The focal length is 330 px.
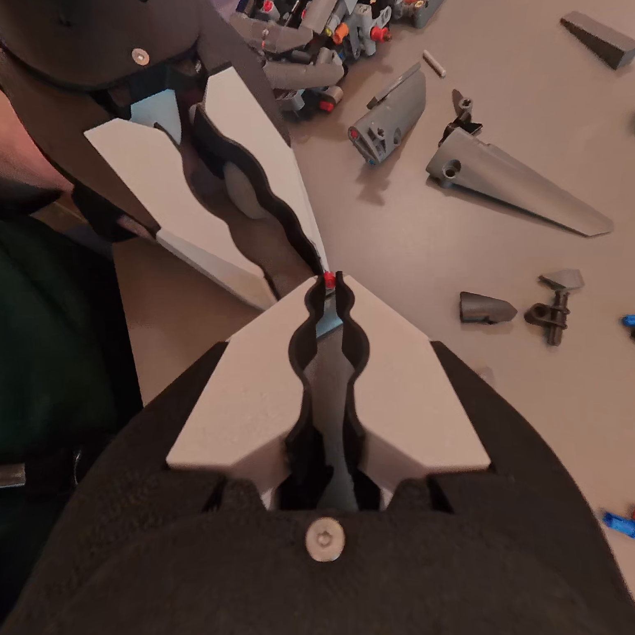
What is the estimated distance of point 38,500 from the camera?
0.461ft

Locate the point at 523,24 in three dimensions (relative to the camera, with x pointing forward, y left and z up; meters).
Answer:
(0.187, -0.122, 0.173)

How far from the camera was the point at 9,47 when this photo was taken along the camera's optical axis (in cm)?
10.9

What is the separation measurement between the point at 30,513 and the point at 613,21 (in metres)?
0.368

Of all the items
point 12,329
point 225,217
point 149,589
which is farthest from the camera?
point 225,217

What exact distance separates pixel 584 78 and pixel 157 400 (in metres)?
0.246

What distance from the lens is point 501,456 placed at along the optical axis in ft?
0.213

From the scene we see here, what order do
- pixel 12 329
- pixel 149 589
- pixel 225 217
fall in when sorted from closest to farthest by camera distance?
pixel 149 589 → pixel 12 329 → pixel 225 217

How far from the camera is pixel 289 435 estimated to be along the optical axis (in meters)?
0.070

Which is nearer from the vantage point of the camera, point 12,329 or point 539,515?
point 539,515

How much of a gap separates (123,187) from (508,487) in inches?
5.83

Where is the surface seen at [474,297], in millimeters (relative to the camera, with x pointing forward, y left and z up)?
(147, -71, 9)

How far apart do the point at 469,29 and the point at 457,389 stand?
0.777 feet

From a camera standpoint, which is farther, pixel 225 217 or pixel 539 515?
pixel 225 217

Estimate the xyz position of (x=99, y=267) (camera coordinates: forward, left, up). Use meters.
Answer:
(0.237, 0.151, 0.036)

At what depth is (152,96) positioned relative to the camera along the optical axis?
142mm

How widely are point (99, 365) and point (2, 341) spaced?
4.2cm

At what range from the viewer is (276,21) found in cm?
20.9

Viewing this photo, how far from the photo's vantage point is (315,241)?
162 millimetres

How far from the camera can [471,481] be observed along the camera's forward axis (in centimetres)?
6.1

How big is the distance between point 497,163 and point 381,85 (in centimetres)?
10.0

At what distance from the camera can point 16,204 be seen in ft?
0.716

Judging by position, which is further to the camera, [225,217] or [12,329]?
[225,217]
